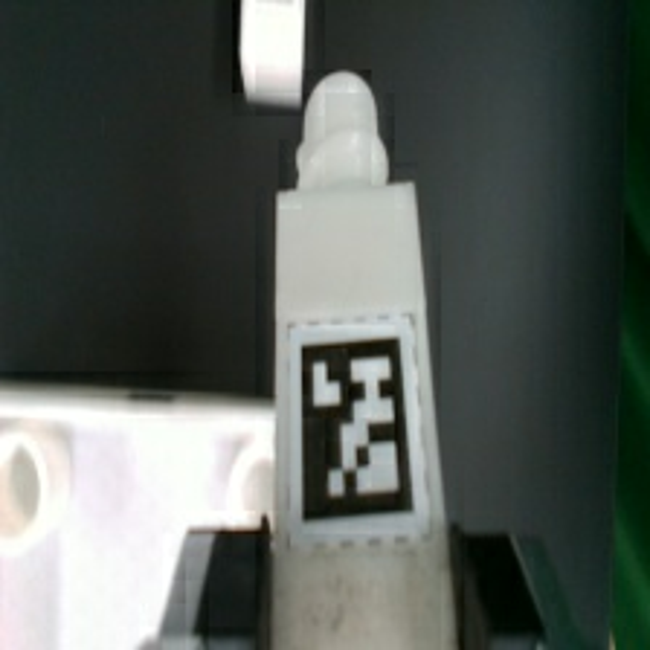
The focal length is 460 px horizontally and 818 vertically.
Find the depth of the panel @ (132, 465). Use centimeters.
It's roughly 24.2 cm from the lens.
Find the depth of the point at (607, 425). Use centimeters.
It's roughly 26.9 cm from the lens.
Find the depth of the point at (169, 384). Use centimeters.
It's roughly 24.8 cm from the lens.
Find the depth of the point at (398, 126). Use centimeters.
It's roughly 26.1 cm from the lens.
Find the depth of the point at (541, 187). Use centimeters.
It's roughly 26.9 cm from the lens.
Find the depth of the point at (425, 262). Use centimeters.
It's roughly 25.8 cm from the lens.
